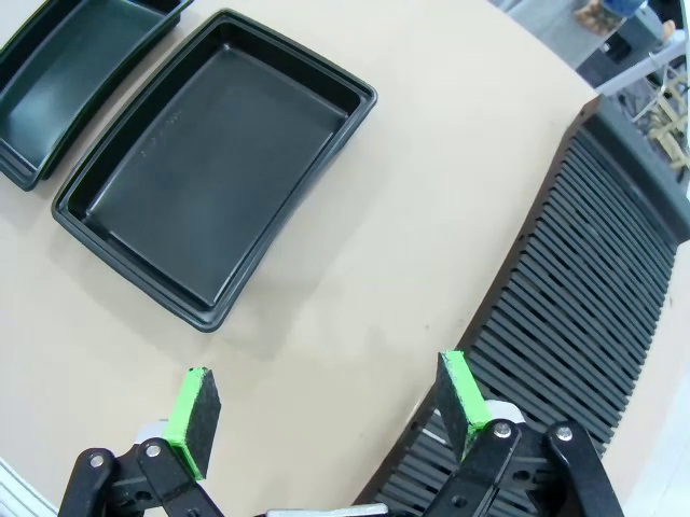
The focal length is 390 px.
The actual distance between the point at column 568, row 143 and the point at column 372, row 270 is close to 21 centimeters.
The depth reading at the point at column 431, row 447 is 23 centimeters.
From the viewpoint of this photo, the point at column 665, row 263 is 30 centimeters away.
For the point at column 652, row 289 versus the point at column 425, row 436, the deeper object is the point at column 652, row 289.
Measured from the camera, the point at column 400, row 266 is 26 centimeters away.
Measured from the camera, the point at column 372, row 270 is 26 centimeters away.
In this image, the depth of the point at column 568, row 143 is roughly 29 centimeters.
